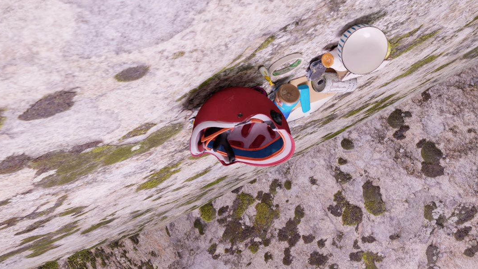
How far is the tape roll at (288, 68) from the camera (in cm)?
96.3
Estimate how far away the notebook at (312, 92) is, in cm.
121.9
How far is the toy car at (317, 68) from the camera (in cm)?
107.5
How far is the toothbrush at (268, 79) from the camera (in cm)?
99.7
